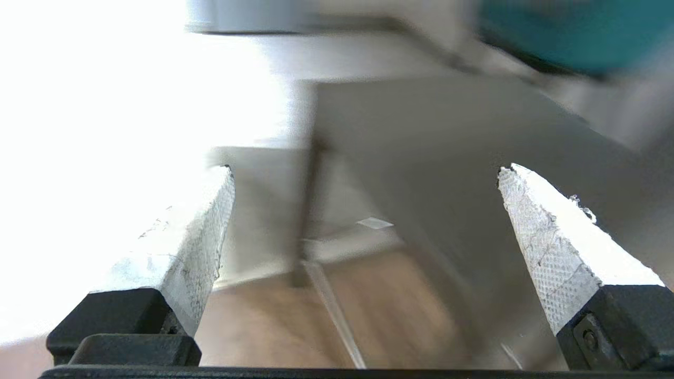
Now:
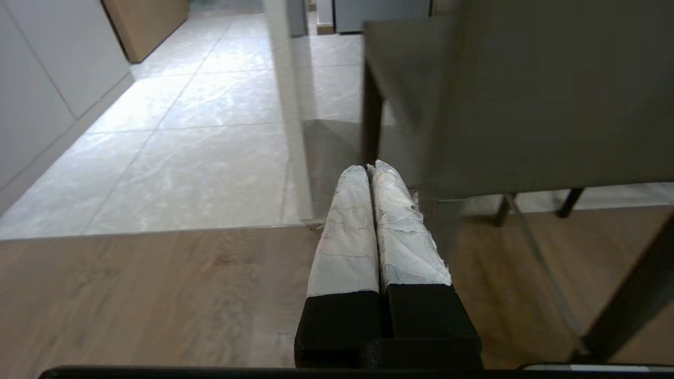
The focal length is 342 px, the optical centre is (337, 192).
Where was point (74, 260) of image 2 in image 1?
out of view
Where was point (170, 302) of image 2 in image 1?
out of view
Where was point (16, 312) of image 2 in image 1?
out of view
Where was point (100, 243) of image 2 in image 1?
out of view
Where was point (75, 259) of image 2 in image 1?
out of view
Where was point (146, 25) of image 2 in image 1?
out of view
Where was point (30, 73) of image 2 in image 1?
out of view
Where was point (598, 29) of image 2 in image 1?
out of view
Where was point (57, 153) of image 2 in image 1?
out of view
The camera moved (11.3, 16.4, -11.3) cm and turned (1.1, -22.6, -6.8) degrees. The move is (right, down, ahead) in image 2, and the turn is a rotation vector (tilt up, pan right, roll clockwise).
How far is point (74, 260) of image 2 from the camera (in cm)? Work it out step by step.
Match in image 1: out of view, so can't triangulate
Depth ≈ 95.8 cm
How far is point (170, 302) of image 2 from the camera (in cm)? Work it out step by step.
Match in image 1: out of view, so can't triangulate
Depth ≈ 84.8 cm
